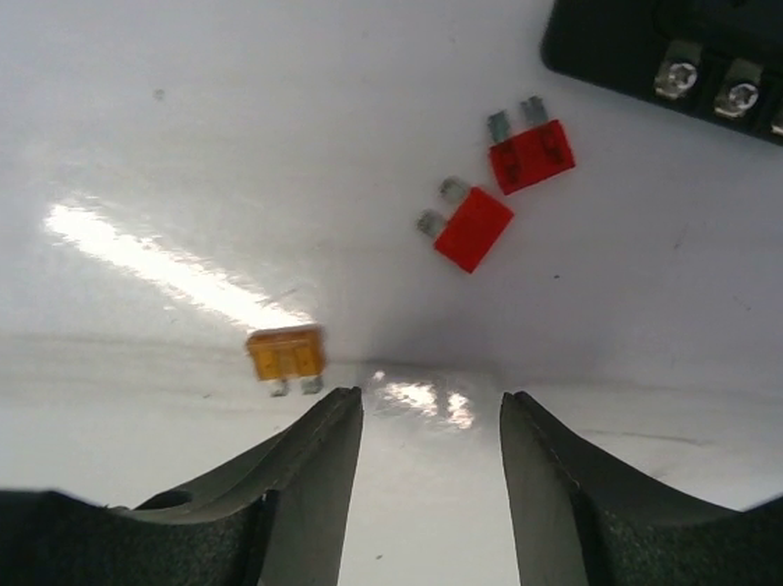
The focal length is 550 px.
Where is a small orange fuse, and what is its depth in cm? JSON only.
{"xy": [286, 353], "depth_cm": 14.9}
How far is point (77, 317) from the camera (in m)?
0.146
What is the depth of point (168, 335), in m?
0.149
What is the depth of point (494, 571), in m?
0.187
